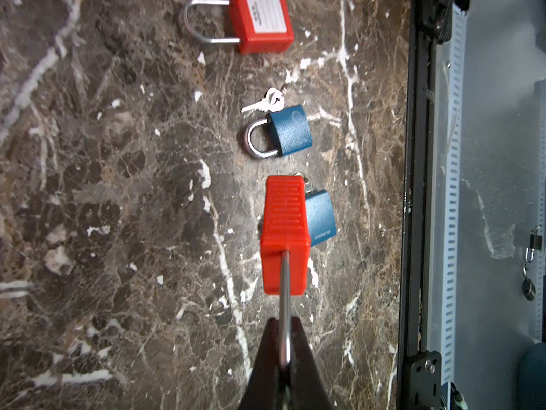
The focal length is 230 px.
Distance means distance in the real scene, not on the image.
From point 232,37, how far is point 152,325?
220 mm

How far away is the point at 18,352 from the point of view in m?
0.144

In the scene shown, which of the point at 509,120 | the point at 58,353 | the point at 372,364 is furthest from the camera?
the point at 509,120

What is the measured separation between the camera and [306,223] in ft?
0.320

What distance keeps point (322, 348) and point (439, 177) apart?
0.877ft

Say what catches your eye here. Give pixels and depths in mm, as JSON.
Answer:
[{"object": "red padlock", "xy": [284, 230], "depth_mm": 94}]

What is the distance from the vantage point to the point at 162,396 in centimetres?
17.7

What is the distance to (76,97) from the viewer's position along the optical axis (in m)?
0.151

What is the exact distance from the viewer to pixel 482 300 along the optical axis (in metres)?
0.375

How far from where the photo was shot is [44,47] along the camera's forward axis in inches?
5.66

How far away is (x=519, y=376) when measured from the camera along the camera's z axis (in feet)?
1.419

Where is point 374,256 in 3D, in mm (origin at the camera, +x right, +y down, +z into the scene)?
(120, 56, 268)

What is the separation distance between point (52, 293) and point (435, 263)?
40.3 centimetres

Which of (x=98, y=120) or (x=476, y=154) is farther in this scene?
(x=476, y=154)

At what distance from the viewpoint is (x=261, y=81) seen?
0.203 metres

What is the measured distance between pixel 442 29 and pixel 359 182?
246 millimetres

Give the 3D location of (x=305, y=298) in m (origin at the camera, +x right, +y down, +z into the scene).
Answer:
(0.033, 0.086, 0.229)

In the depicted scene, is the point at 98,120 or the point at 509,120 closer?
the point at 98,120
